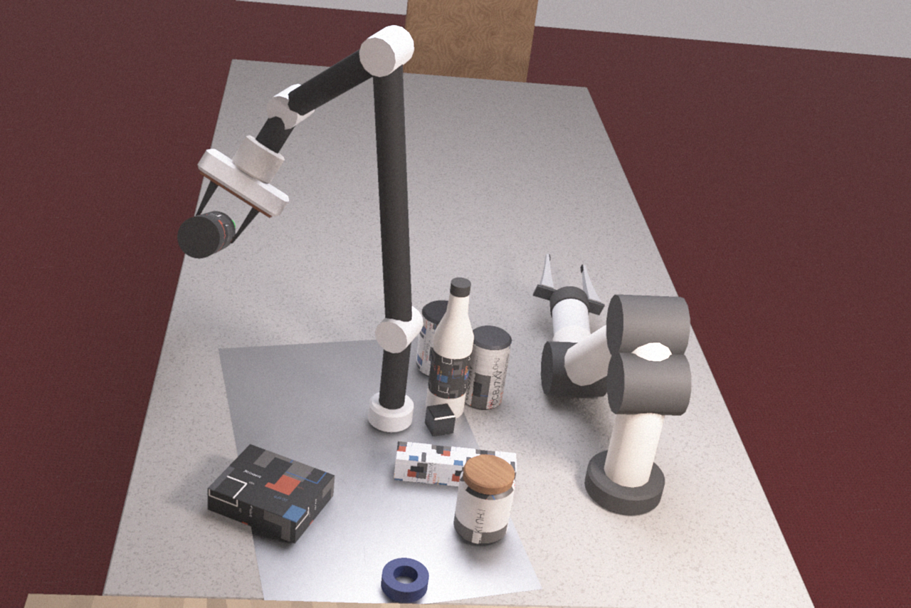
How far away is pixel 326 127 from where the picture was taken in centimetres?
273.3

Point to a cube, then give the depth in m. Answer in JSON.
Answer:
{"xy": [440, 419], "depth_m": 1.790}

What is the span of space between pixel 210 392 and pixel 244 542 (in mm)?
335

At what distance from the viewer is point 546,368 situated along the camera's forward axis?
1911 mm

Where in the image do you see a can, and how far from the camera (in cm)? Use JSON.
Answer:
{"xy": [487, 367], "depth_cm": 182.9}

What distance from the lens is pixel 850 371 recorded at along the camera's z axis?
11.793 feet

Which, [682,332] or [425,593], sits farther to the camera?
[682,332]

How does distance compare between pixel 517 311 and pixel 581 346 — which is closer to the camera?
pixel 581 346

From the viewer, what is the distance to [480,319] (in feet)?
6.901

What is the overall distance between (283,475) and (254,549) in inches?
4.51

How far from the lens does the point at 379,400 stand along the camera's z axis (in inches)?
70.82

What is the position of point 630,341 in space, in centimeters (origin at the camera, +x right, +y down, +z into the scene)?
(23.9, 5.1, 161.7)

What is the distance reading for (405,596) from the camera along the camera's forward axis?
1504 millimetres

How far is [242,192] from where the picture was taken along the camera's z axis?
5.775 ft

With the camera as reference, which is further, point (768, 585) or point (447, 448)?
point (447, 448)

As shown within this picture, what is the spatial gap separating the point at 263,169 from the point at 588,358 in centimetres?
55.8

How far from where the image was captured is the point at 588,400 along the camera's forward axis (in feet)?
6.334

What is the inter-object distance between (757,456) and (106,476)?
1678 mm

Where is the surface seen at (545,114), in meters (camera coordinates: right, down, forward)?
(0.223, -0.470, 2.946)
